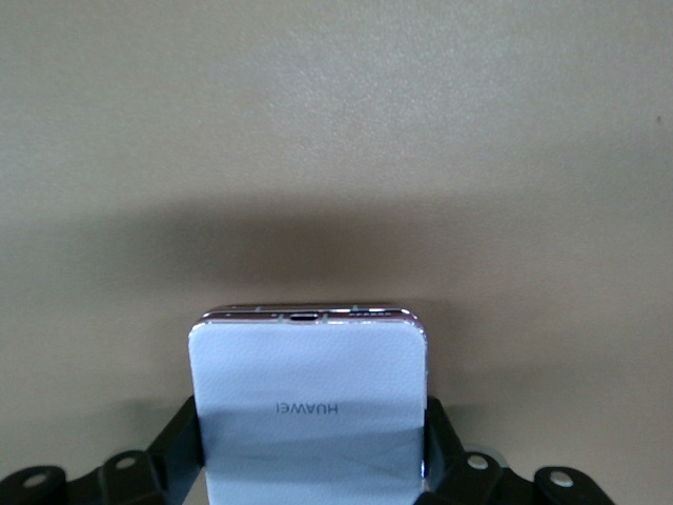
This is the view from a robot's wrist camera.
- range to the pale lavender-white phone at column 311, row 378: 4.9 inches
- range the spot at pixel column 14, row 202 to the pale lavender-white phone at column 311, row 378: 4.3 inches
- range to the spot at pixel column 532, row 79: 4.6 inches
